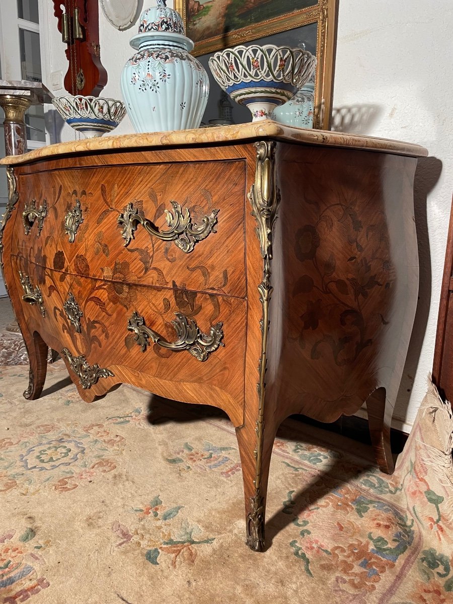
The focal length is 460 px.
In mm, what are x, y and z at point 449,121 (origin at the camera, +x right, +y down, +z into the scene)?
(577, -467, 1192)

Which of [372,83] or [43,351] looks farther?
[43,351]

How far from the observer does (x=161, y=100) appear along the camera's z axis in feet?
3.89

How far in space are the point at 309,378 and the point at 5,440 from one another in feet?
3.29

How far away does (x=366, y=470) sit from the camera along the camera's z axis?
1284 mm

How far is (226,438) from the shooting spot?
1.45m

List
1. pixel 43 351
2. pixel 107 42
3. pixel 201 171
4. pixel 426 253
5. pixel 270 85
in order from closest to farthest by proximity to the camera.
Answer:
1. pixel 201 171
2. pixel 270 85
3. pixel 426 253
4. pixel 43 351
5. pixel 107 42

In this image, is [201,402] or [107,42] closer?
[201,402]

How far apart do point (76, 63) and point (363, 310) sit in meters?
2.07

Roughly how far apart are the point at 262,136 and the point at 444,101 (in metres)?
0.70

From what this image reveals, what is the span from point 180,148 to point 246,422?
555mm

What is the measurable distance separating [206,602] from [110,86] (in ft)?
6.97

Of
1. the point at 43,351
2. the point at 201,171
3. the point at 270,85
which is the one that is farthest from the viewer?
the point at 43,351

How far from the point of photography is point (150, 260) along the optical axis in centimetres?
99

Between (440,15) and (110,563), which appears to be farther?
(440,15)

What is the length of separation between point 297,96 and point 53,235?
0.84 meters

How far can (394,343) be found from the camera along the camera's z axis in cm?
116

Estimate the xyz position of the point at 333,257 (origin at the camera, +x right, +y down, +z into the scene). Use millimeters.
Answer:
(219, -91, 940)

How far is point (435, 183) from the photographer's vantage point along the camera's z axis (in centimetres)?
125

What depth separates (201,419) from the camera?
158cm

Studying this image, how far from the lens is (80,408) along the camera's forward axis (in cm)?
165

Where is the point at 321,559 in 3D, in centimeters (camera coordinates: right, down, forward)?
(20, 53, 96)

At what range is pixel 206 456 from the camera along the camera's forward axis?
1.34m
